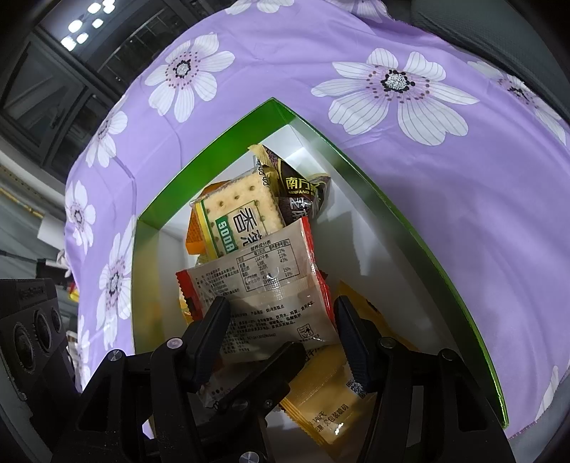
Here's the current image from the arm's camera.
Operator: So how far is pixel (294, 59) from pixel (286, 255)? I need it in millimetres. Answer in a sentence.
Robot: The vector from pixel (294, 59) to pixel (286, 255) has a length of 409mm.
Operator: Tell me how far into the scene pixel (286, 255) sits, measured from the camera. I need it in millimetres. Answer in a sentence.
Robot: The range from the camera to pixel (286, 255) is 109mm.
Operator: How far is pixel (204, 312) from pixel (213, 97)? I need it in millimetres. Answer in a sentence.
Robot: The distance of pixel (204, 312) from pixel (213, 97) is about 438mm.
Operator: Which one's nearer, pixel (137, 221) or pixel (213, 97)? Answer in a sentence.
Robot: Of pixel (137, 221) and pixel (213, 97), the camera is closer to pixel (137, 221).
Operator: Pixel (204, 312) or pixel (294, 59): which one is farther away from the camera? Answer in a sentence.
Robot: From the camera's viewpoint, the farther of pixel (204, 312) and pixel (294, 59) is pixel (294, 59).
